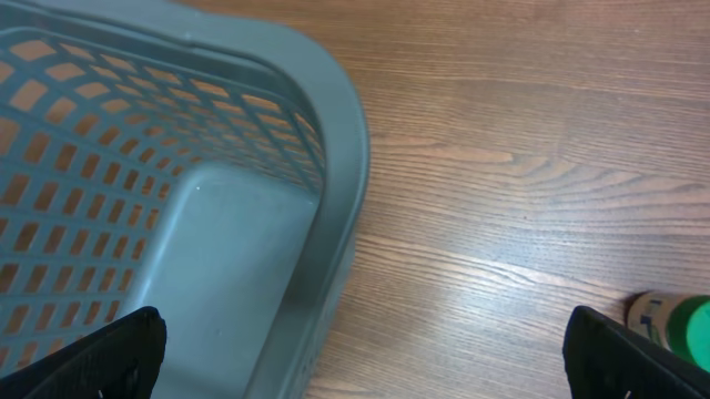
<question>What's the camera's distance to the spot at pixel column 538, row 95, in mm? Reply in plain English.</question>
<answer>From the viewpoint of this photo, the spot at pixel column 538, row 95 is 415 mm away.</answer>
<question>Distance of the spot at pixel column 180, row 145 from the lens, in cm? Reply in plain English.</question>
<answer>The depth of the spot at pixel column 180, row 145 is 38.4 cm.</answer>
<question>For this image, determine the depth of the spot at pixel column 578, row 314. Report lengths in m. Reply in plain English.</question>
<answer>The z-distance from the camera to the spot at pixel column 578, row 314 is 0.089 m.</answer>
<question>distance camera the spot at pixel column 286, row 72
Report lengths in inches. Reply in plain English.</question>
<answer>The spot at pixel column 286, row 72 lies at roughly 6.1 in from the camera.</answer>
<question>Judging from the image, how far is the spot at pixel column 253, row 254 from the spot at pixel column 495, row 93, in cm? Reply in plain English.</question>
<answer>Going straight from the spot at pixel column 253, row 254 to the spot at pixel column 495, row 93 covers 34.2 cm.</answer>
